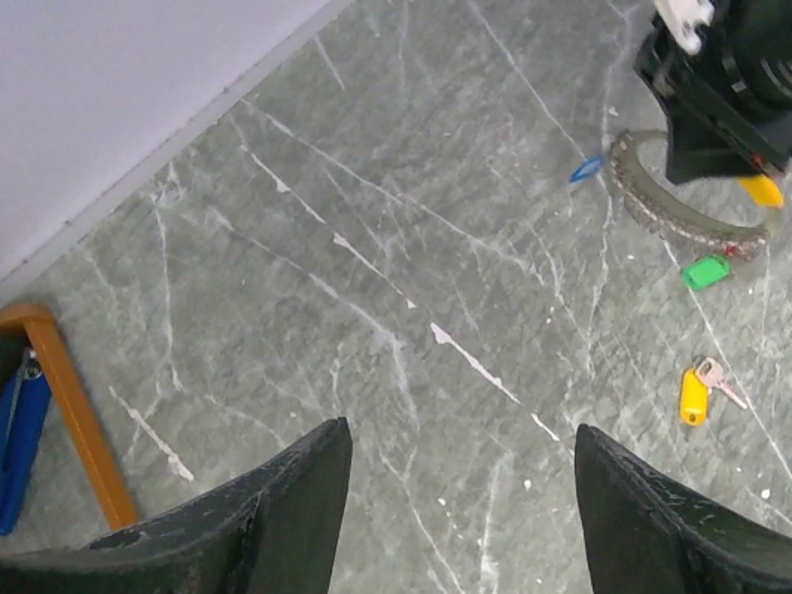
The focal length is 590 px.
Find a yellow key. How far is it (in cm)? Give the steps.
Location: (695, 393)
Edge pixels: (692, 425), (696, 377)
Apparent span = sqrt((696 - 692)**2 + (425 - 377)**2) = 48 px
Real span ~ 4.0 cm
Depth = focal length * real span / apparent span = 590 * 4.0 / 48 = 49.2 cm
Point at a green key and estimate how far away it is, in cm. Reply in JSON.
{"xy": [712, 268], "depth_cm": 48.0}
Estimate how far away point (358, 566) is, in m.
0.46
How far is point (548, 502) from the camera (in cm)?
47.1
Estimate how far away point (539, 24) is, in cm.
55.0
